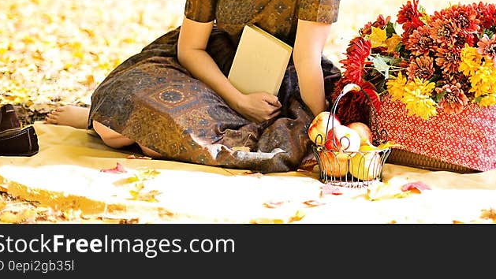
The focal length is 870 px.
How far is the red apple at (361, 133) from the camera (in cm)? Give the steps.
Endpoints: (352, 123), (371, 142)
Real span ≈ 9.3 cm
Apparent span = √((371 - 352)² + (142 - 123)²) = 27 px
Depth = focal length × real span / apparent span = 870 × 9.3 / 27 = 299.7 cm
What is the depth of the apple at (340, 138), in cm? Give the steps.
Endpoints: (325, 142), (361, 142)
Real span ≈ 11.6 cm
Apparent span = 361 - 325 = 36 px
Depth = focal length × real span / apparent span = 870 × 11.6 / 36 = 280.3 cm
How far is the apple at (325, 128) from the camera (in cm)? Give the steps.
Endpoints: (309, 139), (335, 117)
Real span ≈ 11.0 cm
Apparent span = √((335 - 309)² + (139 - 117)²) = 34 px
Depth = focal length × real span / apparent span = 870 × 11.0 / 34 = 281.5 cm
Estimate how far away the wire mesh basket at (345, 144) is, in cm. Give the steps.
Endpoints: (350, 83), (350, 187)
Real span ≈ 33.5 cm
Apparent span = 187 - 83 = 104 px
Depth = focal length × real span / apparent span = 870 × 33.5 / 104 = 280.2 cm
